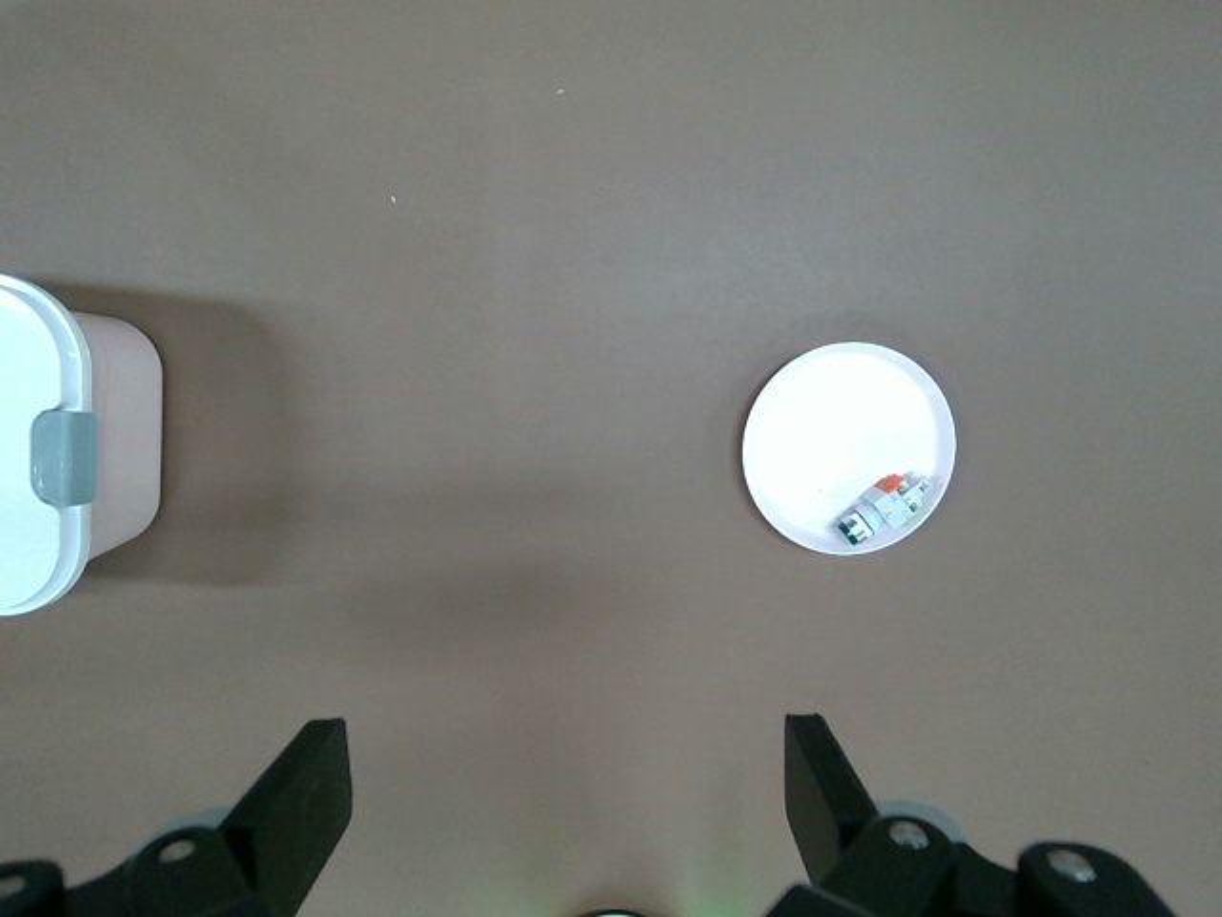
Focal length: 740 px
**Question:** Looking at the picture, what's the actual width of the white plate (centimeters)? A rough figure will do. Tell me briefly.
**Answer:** Maybe 19 cm.

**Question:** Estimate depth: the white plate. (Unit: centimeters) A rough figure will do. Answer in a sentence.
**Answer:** The depth is 64 cm.

